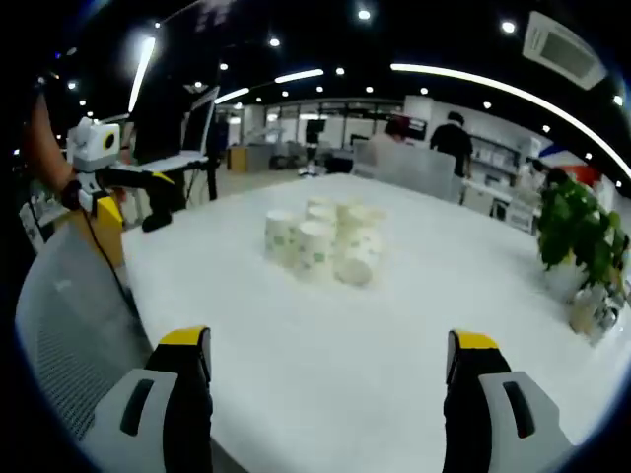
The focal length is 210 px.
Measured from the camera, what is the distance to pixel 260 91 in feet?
14.688

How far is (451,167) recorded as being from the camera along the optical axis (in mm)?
925

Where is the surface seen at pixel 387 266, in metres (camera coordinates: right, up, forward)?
(0.118, -0.051, 0.381)

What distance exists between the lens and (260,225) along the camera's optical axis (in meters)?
0.486

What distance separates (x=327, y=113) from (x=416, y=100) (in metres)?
2.331

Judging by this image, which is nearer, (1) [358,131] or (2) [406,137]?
(2) [406,137]

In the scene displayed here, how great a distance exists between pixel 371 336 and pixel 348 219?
0.209 metres

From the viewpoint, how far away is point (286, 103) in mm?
4779

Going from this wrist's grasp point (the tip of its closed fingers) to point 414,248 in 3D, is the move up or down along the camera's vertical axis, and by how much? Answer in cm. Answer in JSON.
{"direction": "up", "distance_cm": 3.4}

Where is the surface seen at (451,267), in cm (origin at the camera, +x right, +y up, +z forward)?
(27.4, -6.1, 39.5)

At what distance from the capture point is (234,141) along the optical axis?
4859 mm

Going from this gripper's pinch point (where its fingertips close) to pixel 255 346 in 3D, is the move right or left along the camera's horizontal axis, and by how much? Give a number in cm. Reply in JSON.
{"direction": "left", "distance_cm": 8.9}

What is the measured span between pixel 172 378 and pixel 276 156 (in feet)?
17.558

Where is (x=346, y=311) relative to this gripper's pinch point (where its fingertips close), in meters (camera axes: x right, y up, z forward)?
(0.017, -0.042, 0.143)

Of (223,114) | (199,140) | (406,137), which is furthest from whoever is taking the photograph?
(223,114)

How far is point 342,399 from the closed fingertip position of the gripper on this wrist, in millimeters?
103

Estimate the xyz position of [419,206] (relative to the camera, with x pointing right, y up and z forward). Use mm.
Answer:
(399, 141, 817)

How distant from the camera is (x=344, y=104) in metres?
4.653

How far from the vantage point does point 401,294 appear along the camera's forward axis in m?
0.312

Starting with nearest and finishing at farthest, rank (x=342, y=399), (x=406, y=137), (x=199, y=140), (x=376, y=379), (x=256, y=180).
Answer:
(x=342, y=399) < (x=376, y=379) < (x=199, y=140) < (x=406, y=137) < (x=256, y=180)

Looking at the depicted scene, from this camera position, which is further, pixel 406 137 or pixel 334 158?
pixel 334 158

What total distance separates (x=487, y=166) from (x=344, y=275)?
4.875 metres

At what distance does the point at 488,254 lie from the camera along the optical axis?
18.73 inches

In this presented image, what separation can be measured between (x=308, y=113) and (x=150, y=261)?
227.45 inches

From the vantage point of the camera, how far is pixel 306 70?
343.3 centimetres

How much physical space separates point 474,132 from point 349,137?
3.206 metres

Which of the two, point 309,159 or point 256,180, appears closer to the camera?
point 256,180
